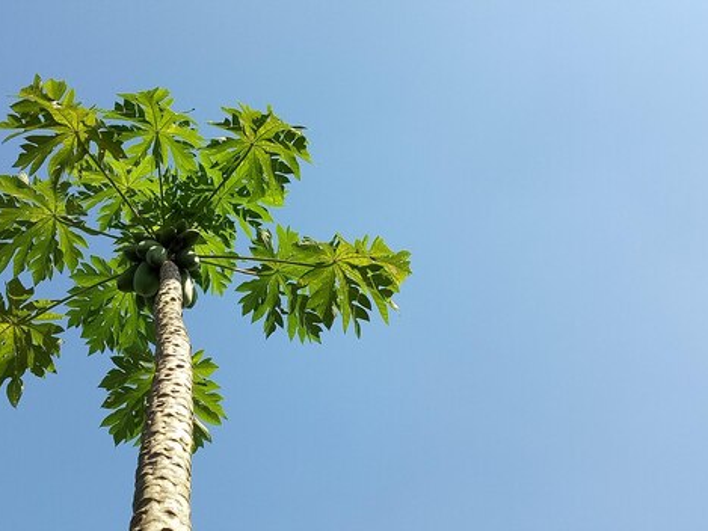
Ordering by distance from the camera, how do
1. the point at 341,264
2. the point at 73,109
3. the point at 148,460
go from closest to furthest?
the point at 148,460 → the point at 73,109 → the point at 341,264

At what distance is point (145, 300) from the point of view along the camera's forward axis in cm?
628

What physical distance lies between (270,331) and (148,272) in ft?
4.57

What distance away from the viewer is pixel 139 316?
23.3 feet

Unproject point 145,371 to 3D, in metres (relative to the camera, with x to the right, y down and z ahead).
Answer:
(-1.63, 0.83, 6.51)

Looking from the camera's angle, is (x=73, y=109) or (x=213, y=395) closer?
(x=73, y=109)

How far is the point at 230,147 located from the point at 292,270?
112 centimetres

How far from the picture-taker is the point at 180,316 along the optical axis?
5.61m

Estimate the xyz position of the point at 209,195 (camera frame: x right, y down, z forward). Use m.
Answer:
(-1.19, -0.58, 6.85)

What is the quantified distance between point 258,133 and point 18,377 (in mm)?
2583

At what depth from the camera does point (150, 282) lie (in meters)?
6.05

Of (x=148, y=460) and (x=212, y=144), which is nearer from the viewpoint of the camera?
(x=148, y=460)

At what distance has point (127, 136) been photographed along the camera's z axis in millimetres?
6298

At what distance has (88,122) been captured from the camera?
5.52m

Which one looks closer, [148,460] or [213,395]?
[148,460]

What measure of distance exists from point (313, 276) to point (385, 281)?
0.57 metres

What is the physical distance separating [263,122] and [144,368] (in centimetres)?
213

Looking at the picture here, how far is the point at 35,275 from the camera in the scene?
6.46m

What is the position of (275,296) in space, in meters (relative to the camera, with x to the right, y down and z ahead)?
(-0.66, 0.26, 7.06)

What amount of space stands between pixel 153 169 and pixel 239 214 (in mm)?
834

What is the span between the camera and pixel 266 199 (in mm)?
7216

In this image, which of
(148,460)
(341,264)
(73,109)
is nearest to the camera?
(148,460)

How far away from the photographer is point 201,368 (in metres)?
6.75
